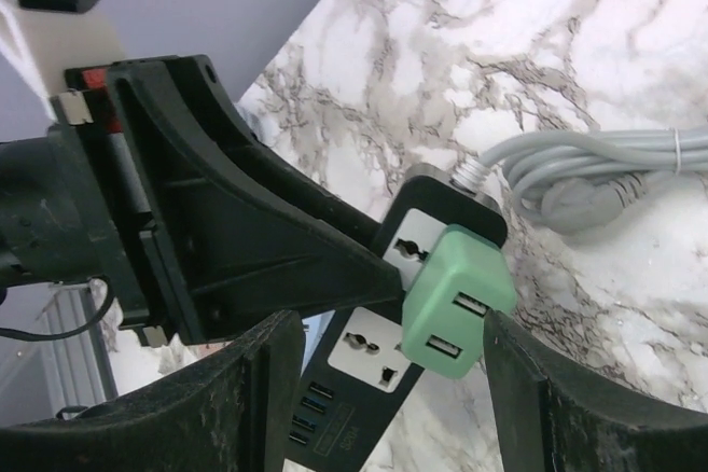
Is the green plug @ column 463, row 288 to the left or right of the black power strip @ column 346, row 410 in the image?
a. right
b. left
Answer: a.
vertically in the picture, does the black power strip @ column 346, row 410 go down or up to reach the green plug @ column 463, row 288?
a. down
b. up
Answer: b.
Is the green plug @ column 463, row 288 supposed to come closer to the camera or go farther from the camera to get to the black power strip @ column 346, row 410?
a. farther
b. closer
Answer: a.
